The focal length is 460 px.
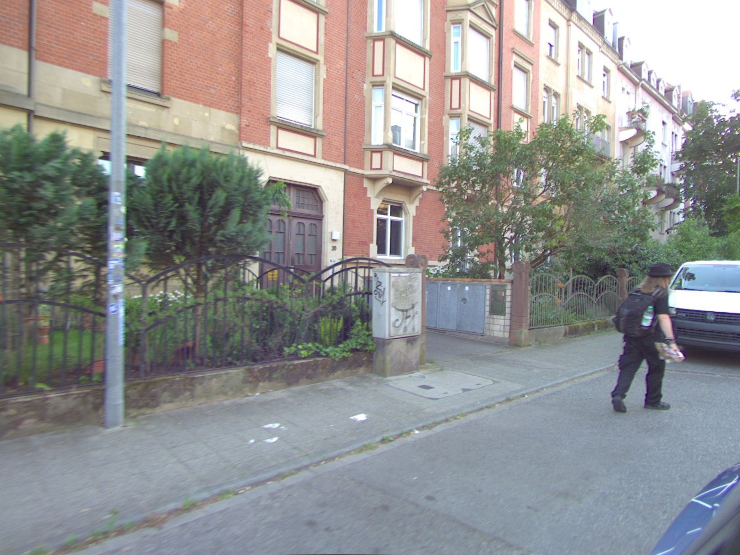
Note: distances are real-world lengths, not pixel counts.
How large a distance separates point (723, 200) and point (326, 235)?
32346 millimetres

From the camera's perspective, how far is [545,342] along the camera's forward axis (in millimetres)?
10381

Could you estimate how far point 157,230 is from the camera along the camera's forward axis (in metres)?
5.00

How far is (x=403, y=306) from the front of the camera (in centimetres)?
668

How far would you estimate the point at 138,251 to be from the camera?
167 inches

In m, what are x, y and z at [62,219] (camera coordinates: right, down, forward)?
(-2.73, -0.50, 3.90)

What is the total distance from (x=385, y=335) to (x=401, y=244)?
10.3 metres

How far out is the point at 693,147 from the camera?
2981 centimetres

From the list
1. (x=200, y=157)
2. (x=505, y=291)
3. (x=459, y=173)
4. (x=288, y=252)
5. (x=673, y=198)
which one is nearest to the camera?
(x=200, y=157)

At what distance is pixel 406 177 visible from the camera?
15480mm

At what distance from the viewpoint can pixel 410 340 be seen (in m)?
6.78

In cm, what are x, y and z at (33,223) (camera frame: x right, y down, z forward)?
(-326, -51, 423)

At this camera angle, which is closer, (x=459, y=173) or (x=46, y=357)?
(x=46, y=357)

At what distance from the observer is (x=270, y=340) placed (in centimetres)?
581

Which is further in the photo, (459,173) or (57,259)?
(459,173)

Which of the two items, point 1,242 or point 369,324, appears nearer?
point 1,242

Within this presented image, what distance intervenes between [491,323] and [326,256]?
18.0ft

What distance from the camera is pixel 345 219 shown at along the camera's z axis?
14295mm

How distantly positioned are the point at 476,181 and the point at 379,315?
6230 mm

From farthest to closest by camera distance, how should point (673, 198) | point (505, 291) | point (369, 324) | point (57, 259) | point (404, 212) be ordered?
point (673, 198), point (404, 212), point (505, 291), point (369, 324), point (57, 259)

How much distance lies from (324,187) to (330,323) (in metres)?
7.69

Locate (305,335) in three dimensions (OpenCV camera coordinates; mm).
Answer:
(-1048, 902, 7423)

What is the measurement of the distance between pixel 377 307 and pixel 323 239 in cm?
750
